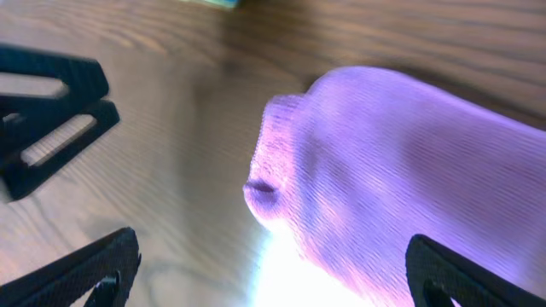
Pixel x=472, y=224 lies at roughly one hundred thirty-four millimetres from the camera.
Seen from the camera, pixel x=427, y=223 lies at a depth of one hundred forty-two millimetres.
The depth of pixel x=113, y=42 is three hundred fifty millimetres.
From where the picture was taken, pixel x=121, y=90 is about three hundred thirty millimetres away.
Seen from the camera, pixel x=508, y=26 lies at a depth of one hundred seventy millimetres.
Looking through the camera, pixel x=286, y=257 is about two hundred twelve millimetres away.
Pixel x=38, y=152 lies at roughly three hundred ninety-six millimetres from the camera.
